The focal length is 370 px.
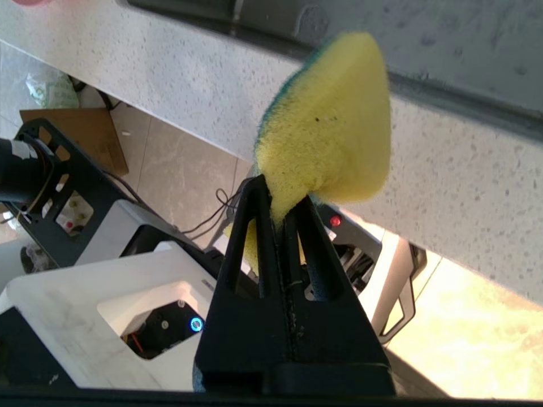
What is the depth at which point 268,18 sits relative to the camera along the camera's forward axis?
53.2cm

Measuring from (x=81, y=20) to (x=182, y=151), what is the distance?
1057mm

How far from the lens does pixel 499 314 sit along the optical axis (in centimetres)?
110.3

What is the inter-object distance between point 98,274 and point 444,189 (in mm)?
282

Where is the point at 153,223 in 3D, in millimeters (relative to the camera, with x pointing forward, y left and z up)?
(464, 154, -26)

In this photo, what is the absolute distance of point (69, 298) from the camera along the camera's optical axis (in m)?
0.248

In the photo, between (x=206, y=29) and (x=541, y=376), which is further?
(x=541, y=376)

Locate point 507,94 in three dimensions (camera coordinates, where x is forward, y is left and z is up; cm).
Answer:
(42.0, -25.5, 11.9)

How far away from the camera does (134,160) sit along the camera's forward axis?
158.8cm

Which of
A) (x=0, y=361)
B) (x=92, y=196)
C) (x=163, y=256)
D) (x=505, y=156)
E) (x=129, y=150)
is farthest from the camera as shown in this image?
(x=129, y=150)

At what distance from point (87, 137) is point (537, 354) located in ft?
5.645

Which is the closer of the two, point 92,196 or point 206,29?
point 206,29

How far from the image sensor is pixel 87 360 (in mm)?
215

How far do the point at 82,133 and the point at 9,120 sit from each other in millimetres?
801

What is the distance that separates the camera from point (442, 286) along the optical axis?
115.5 centimetres

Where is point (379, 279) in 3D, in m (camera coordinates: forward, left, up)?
(0.971, -0.275, -0.197)

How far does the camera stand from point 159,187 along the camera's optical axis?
5.065 feet

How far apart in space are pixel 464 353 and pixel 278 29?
1098mm

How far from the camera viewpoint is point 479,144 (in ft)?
0.868

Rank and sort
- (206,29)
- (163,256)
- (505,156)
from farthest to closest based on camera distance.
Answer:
1. (163,256)
2. (206,29)
3. (505,156)

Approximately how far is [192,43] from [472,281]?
1085 millimetres

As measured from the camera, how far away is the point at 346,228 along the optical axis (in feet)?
3.259
